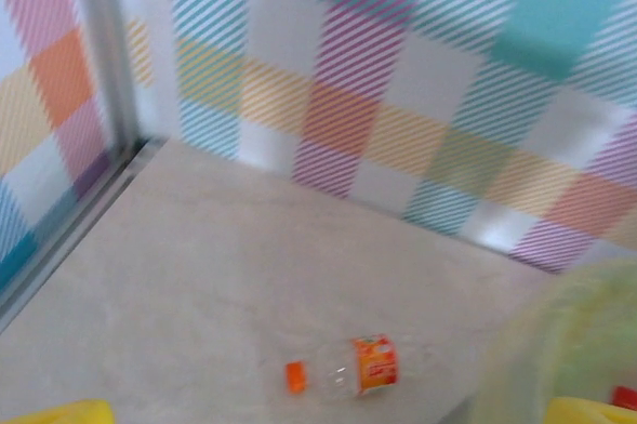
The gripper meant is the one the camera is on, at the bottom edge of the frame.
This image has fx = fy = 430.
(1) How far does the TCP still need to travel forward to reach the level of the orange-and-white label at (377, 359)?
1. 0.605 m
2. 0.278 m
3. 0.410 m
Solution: 2. 0.278 m
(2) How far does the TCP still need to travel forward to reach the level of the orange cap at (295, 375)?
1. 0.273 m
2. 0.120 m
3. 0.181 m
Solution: 1. 0.273 m
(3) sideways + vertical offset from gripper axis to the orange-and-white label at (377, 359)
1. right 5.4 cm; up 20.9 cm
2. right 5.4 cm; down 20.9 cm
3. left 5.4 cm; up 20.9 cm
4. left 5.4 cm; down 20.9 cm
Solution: 2. right 5.4 cm; down 20.9 cm
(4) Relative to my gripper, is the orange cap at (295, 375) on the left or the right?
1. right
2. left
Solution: 2. left
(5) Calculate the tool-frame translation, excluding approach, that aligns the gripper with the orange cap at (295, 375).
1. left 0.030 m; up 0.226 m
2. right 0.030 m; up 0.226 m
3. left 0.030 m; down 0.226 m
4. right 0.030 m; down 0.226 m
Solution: 3. left 0.030 m; down 0.226 m
